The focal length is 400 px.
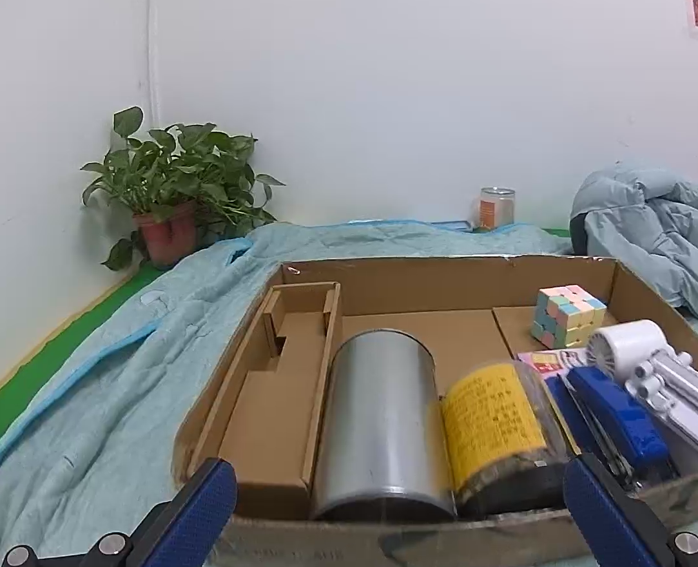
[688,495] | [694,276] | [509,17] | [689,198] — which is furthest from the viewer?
[509,17]

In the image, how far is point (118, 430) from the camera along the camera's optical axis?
344mm

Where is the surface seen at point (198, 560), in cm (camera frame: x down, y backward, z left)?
(6.4, -7.3, 3.9)

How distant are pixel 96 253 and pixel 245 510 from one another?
2.689ft

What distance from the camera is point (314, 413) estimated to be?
10.18 inches

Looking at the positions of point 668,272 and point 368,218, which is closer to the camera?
point 668,272

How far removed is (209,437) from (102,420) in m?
0.182

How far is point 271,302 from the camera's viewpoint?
419 mm

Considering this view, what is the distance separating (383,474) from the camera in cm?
18.1

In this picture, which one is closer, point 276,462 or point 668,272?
point 276,462

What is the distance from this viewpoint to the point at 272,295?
1.430ft

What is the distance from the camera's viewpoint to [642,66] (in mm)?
747

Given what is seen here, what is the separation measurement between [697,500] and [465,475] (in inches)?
6.95

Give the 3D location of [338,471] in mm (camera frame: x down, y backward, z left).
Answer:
(97, -191, 7)

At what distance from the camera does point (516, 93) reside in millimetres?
841

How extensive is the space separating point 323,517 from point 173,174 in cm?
75.2

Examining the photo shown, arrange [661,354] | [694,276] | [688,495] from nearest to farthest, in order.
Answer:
1. [688,495]
2. [661,354]
3. [694,276]

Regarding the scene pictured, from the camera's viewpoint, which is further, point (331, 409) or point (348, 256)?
point (348, 256)

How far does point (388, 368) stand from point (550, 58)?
3.118 feet

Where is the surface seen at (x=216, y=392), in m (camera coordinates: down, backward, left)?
(0.080, -0.286, 0.104)

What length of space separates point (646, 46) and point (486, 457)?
119.0 cm

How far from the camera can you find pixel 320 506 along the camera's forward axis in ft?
0.580

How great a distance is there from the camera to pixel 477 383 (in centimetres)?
24.5
